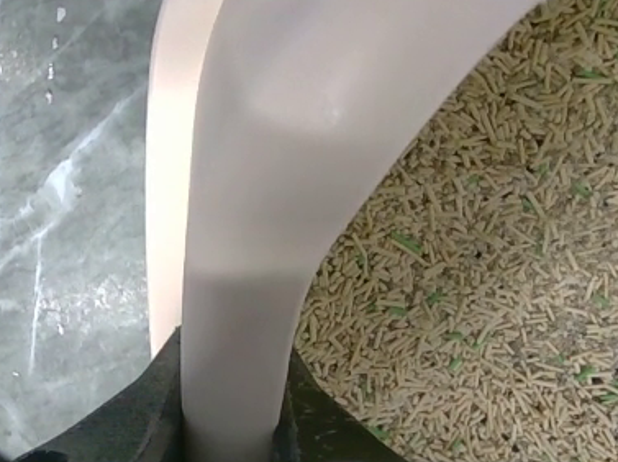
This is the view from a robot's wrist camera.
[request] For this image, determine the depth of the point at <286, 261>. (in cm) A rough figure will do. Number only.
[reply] 9
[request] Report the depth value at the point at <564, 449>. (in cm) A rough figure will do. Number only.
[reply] 25
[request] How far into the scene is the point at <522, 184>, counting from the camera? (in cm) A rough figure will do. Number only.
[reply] 23
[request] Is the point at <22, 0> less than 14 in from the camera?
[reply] Yep
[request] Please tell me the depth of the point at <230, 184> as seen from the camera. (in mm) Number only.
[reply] 90
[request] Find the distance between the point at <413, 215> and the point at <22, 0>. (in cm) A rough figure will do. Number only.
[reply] 16
